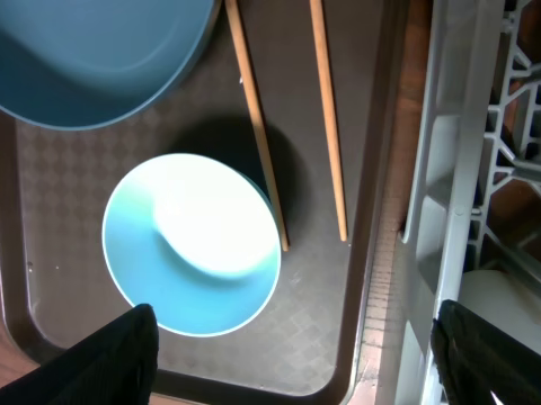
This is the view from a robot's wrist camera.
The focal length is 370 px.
lateral move to align with the brown serving tray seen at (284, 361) (inches; use signs: + is left)	0.2
forward distance from the fingertips along the gripper's pointing direction to the brown serving tray (inches)	5.3
